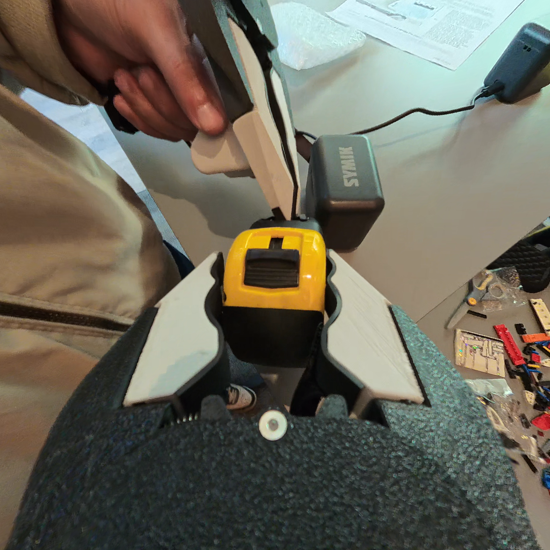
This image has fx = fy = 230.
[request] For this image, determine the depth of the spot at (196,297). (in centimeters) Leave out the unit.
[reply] 9
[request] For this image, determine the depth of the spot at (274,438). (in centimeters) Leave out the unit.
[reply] 5
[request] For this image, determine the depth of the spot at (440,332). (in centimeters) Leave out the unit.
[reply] 54
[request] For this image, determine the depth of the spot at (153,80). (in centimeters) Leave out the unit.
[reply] 15
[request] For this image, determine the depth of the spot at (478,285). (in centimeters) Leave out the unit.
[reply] 58
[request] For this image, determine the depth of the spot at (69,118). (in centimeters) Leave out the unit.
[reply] 180
